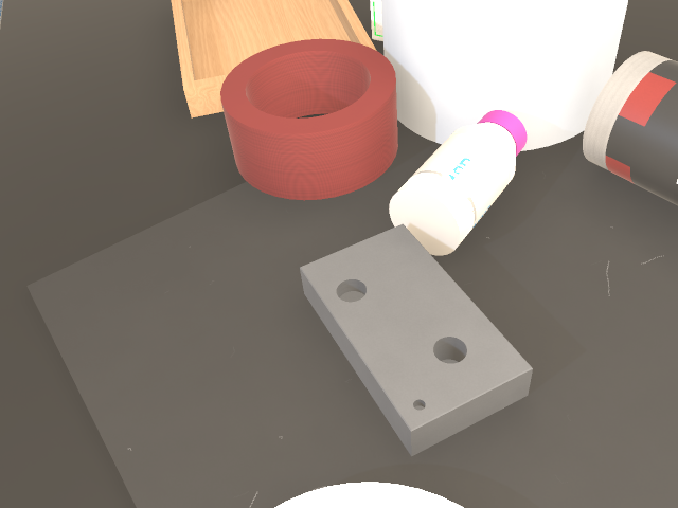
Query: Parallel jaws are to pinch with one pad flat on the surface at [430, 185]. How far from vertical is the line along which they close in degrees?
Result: 1
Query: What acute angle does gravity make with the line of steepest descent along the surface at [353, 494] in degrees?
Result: 44
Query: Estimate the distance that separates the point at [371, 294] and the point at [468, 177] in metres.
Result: 0.08
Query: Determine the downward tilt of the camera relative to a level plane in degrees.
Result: 45
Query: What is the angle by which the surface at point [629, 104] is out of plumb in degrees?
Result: 43
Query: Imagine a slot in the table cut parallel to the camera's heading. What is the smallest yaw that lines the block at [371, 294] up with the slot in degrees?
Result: 22
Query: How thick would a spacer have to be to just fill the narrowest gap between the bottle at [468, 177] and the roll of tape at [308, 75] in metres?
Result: 0.03
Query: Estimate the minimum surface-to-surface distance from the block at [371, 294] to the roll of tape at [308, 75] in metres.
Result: 0.06
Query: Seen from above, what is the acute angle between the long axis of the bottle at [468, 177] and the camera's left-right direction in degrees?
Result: 54
